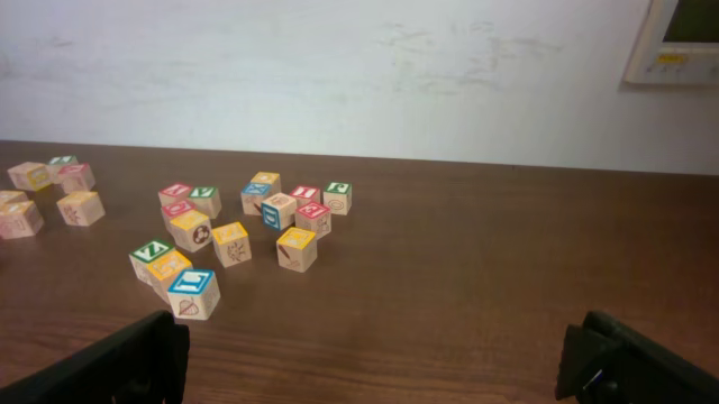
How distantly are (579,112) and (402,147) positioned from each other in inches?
10.89

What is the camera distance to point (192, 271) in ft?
1.059

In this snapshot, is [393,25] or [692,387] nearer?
[692,387]

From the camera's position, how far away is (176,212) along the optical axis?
408mm

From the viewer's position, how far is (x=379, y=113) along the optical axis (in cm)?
59.3

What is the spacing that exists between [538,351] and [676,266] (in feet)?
0.739

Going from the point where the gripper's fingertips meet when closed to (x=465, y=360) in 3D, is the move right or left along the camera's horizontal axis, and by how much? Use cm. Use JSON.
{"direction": "right", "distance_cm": 8.5}

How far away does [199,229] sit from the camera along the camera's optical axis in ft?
1.287

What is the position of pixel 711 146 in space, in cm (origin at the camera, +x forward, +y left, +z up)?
(56.7, -55.7, 8.6)

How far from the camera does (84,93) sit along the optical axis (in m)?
0.619

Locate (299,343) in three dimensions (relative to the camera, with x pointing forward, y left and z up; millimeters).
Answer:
(293, 46, -115)

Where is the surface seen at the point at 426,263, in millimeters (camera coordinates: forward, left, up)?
(384, -74, -65)

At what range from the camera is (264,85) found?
586 millimetres

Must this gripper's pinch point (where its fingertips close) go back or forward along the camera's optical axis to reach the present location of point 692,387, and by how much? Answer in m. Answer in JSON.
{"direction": "back", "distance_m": 0.036}

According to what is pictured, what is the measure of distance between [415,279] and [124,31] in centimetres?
57.8

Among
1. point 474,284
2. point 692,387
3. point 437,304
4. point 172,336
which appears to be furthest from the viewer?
point 474,284

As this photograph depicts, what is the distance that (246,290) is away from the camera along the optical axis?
1.133 feet

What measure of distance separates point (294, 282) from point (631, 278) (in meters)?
0.340

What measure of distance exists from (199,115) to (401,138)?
1.137 feet

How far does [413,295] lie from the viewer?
1.122 feet

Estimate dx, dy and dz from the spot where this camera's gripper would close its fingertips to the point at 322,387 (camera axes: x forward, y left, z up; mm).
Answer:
(166, 24, -99)

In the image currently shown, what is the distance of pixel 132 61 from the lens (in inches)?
23.02

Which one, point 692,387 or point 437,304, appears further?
point 437,304

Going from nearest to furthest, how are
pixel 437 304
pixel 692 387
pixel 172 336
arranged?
pixel 692 387
pixel 172 336
pixel 437 304

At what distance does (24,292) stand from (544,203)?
23.51 inches

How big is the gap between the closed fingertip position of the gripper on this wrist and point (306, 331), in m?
0.226

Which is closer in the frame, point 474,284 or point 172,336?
point 172,336
